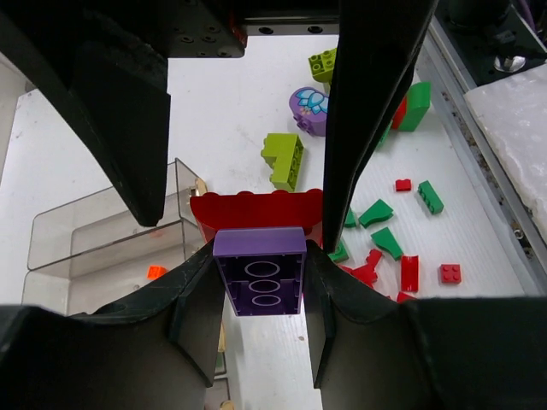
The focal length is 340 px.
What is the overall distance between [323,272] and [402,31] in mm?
66

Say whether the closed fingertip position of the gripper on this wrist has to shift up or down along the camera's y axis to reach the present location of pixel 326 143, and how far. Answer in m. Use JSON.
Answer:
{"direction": "up", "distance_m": 0.036}

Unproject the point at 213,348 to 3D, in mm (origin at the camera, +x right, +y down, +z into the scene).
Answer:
(-21, 47, 113)

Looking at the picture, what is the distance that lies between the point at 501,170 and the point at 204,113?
38.4 cm

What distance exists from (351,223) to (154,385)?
0.303 metres

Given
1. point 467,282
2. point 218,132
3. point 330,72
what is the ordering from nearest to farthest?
point 467,282 → point 330,72 → point 218,132

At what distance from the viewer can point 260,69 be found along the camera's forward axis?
1.607 feet

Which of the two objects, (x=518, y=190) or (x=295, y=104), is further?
(x=295, y=104)

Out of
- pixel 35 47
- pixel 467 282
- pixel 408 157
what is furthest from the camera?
pixel 408 157

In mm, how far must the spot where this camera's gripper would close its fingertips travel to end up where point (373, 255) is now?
216

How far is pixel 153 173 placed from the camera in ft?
0.488

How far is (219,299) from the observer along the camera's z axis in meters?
0.124

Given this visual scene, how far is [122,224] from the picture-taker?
0.466m

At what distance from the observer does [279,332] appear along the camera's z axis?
34.6 cm

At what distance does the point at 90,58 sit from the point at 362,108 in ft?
0.296

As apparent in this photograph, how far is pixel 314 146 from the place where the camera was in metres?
0.412

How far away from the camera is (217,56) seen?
0.479 feet

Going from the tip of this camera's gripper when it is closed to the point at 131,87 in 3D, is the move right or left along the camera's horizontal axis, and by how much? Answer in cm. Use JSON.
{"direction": "left", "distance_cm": 5.0}

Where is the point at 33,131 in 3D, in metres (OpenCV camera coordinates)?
(-0.452, -0.147, 0.617)

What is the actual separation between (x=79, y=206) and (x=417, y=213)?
425 millimetres

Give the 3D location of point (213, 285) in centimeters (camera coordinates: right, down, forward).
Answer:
(-2.1, 2.6, 11.3)

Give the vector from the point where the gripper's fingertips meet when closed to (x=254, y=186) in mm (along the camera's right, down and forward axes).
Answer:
(-21, -45, 270)

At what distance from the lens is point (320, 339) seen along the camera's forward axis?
8.1 cm

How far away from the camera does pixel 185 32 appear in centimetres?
12.8

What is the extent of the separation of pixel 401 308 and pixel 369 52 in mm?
62

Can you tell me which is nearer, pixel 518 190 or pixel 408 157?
pixel 518 190

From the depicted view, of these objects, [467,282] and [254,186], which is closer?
[467,282]
